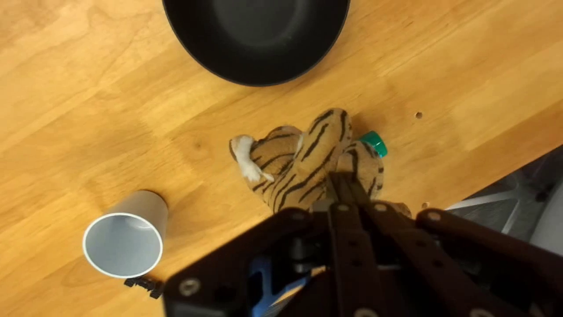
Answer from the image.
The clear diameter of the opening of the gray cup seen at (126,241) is 7.1 centimeters.
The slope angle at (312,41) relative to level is 67 degrees.
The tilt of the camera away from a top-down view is 20 degrees.
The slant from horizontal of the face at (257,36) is 4 degrees.
